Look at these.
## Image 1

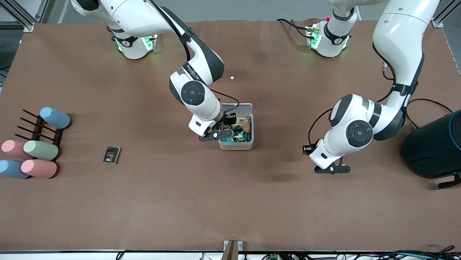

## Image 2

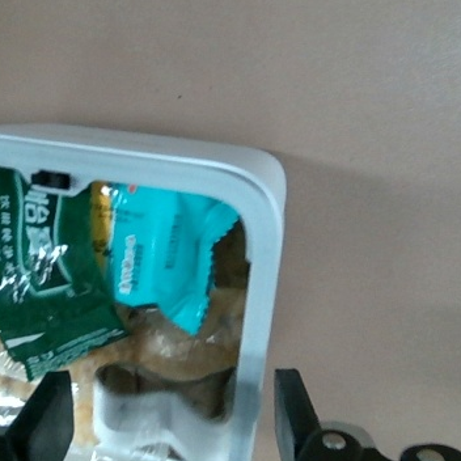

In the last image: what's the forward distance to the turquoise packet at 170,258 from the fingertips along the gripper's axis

0.3 inches

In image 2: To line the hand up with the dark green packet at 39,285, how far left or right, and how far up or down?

2.0 inches to the left / 1.1 inches up

